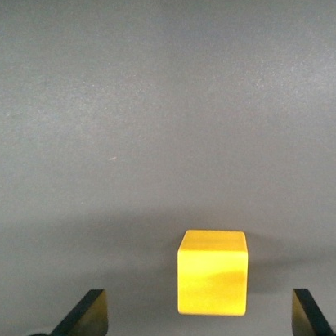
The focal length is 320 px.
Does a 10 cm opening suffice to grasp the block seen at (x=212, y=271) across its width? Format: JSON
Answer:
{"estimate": true}
